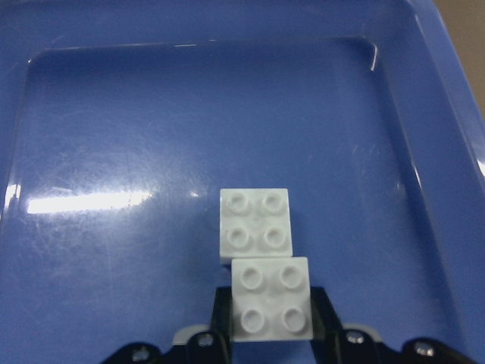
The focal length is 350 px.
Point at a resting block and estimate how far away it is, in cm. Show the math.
Pixel: (255, 225)
Edges: (220, 224), (290, 221)
Size in pixels = √((290 - 220)² + (224 - 221)²) = 70 px
Physical size ≈ 3.1 cm
Depth = focal length × physical size / size in pixels = 350 × 3.1 / 70 = 15.5 cm
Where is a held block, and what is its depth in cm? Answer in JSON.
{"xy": [272, 299], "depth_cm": 14.5}
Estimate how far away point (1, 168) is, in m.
0.18
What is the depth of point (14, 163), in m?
0.19
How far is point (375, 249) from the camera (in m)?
0.18
